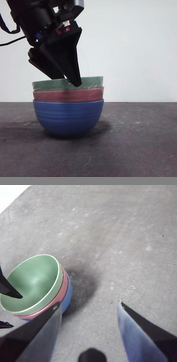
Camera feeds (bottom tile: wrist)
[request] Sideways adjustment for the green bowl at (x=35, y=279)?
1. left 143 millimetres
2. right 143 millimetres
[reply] 1.
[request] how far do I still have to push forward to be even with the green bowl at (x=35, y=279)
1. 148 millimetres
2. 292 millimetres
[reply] 2.
